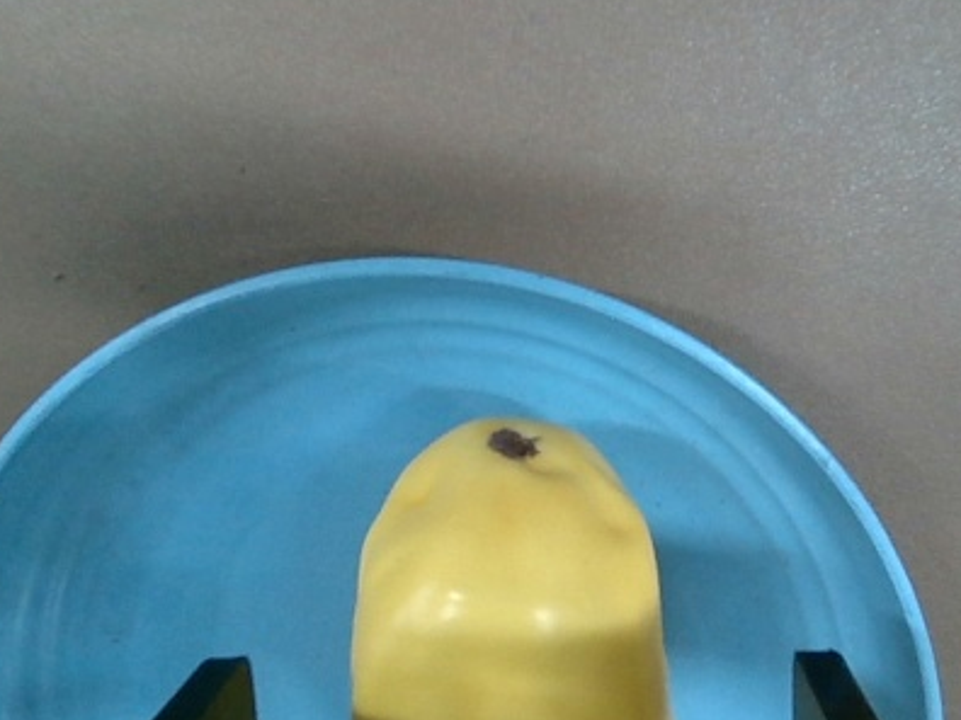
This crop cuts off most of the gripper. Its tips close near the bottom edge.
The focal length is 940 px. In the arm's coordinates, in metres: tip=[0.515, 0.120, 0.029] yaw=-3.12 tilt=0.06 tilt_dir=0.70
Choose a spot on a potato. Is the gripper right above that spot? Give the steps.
Potato: at (510, 672)
Where the gripper would land: (529, 701)
Error right in the image: about 0.001 m
Error up in the image: about 0.023 m
Image right, in the arm's axes = (cos(yaw), sin(yaw)) = (cos(-3.12), sin(-3.12)) = (-1.000, -0.022)
Image up, in the arm's axes = (-sin(yaw), cos(yaw)) = (0.022, -1.000)
Move = error right * image right + error up * image up = 0.001 * (-1.000, -0.022) + 0.023 * (0.022, -1.000) = (0.000, -0.023) m
Goal = tip + move = (0.515, 0.120) + (0.000, -0.023) = (0.515, 0.097) m
Length of the move = sqrt(0.000^2 + (-0.023)^2) = 0.023 m
Lined up (within 0.02 m)? 0.023 >= 0.02, so no
